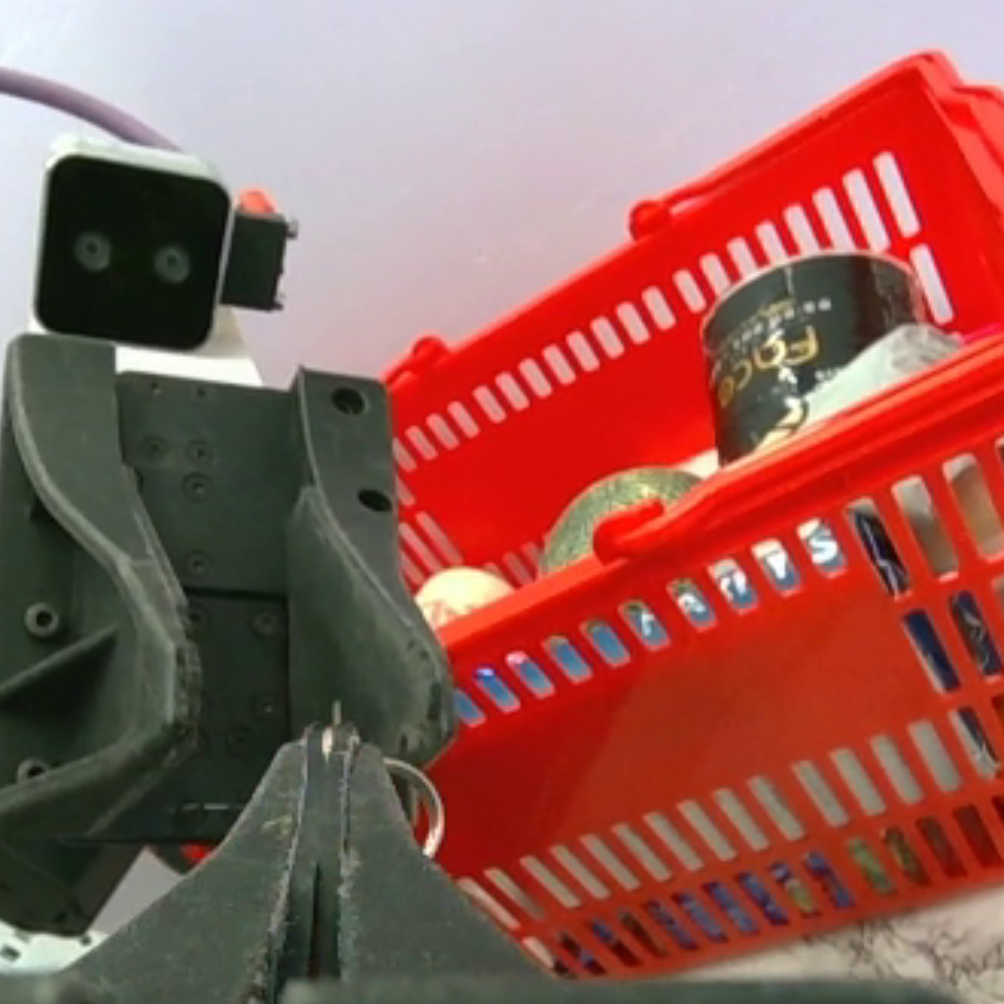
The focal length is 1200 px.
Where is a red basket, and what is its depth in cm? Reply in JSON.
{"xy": [716, 759], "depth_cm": 45.1}
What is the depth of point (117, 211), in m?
0.267
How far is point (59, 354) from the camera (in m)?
0.240
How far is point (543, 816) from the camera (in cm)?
48.8
